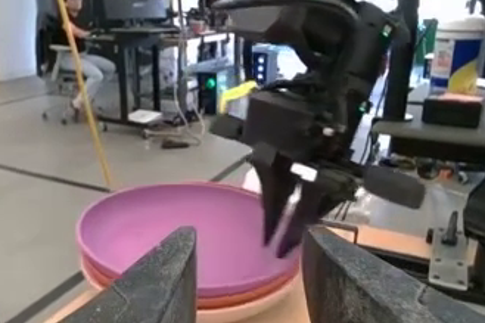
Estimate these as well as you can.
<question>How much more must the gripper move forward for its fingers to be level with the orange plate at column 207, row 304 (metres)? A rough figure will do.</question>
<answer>0.19 metres</answer>
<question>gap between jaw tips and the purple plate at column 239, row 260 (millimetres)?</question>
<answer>316 millimetres</answer>
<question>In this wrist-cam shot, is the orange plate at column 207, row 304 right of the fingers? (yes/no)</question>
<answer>No</answer>
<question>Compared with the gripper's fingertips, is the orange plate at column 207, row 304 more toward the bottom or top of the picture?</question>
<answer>Bottom</answer>
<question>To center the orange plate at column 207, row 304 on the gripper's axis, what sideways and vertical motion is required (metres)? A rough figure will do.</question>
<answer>0.01 metres left; 0.15 metres down</answer>
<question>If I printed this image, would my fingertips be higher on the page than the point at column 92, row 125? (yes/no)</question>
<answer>No</answer>
